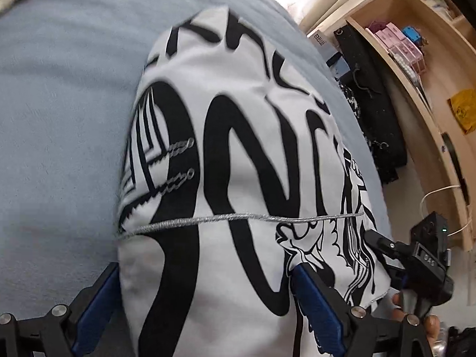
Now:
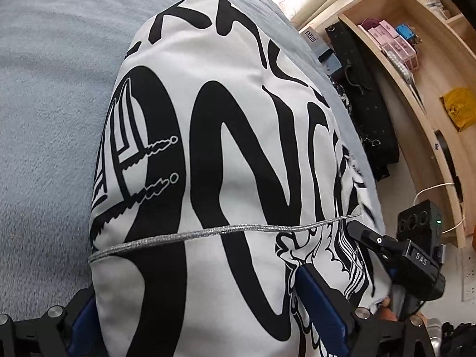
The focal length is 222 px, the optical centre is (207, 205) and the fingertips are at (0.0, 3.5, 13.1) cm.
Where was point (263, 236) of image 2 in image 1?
[264, 224]
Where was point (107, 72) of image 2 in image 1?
[128, 81]
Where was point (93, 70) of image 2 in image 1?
[116, 79]
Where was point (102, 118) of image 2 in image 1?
[127, 123]
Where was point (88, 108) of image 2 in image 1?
[113, 114]
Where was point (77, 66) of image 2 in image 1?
[101, 75]
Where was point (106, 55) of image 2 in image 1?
[127, 65]
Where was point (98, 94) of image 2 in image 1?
[122, 102]
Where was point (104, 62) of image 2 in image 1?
[125, 71]
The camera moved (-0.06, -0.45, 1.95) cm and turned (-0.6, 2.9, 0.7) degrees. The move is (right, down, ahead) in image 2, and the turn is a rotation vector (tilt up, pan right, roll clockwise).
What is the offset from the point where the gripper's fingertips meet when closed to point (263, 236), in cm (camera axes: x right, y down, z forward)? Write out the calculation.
Match in image 1: (264, 224)
Lens distortion: small
Without the rotation = (264, 224) rotated by (0.6, -2.9, -0.7) degrees = (252, 221)
Shift in y = 221 - 236 = -15 px
Pixels from centre = 221 - 205 = 16 px
Depth = (focal length * move down - pixels from centre * move ahead) / shift = (222 * (-0.45) - 16 * 1.95) / (-15) = (-99.9 - 31.2) / (-15) = -131.1 / (-15) = 8.7 cm
Right of the camera = (x - centre x) * depth / focal length = (263 - 207) * 8.7 / 222 = 2.2 cm
Down from the camera = (y - centre y) * depth / focal length = (236 - 205) * 8.7 / 222 = 1.2 cm
Offset = (right, down, depth) - fingertips = (2.2, 1.2, 8.7) - (0.0, 3.5, 13.1) = (2.2, -2.3, -4.4) cm
Between the fingers? no
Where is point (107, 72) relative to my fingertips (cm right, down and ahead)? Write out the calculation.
Match in image 1: (128, 81)
Lens distortion: too large to triangulate
Depth by eye ~ 12.5 cm
Right of the camera ~ -7.2 cm
Down from the camera ~ -9.5 cm
Offset = (right, down, depth) - fingertips = (-7.2, -9.5, 12.5) - (0.0, 3.5, 13.1) = (-7.2, -13.0, -0.6) cm
Between the fingers? no
